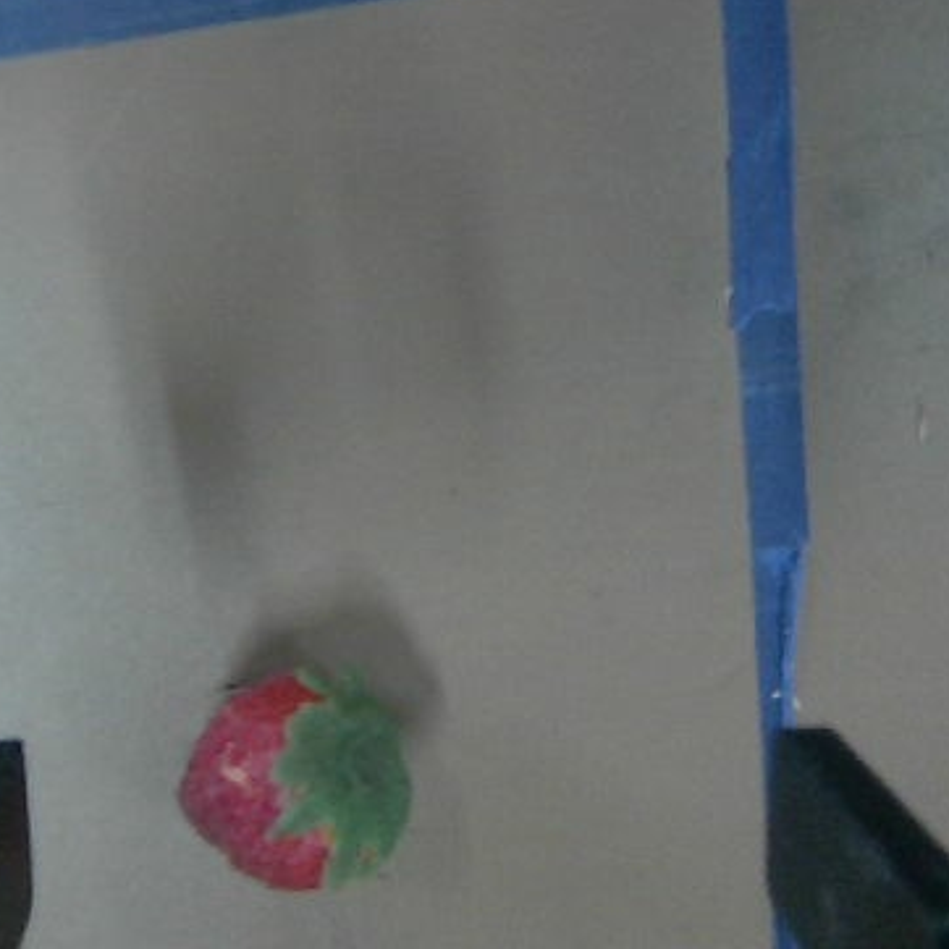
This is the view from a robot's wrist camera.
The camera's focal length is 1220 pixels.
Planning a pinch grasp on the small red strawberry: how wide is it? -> approximately 3.2 centimetres
